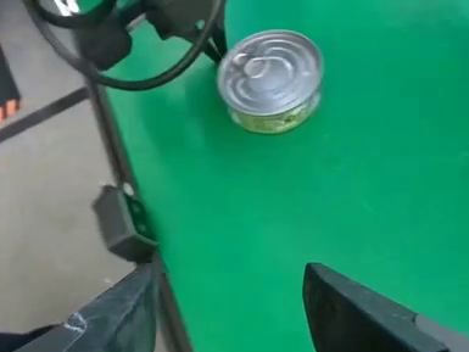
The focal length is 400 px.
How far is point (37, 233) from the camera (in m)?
1.401
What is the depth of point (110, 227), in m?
0.300
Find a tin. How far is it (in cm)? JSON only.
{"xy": [271, 71], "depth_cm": 32.8}
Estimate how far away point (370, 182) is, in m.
0.308
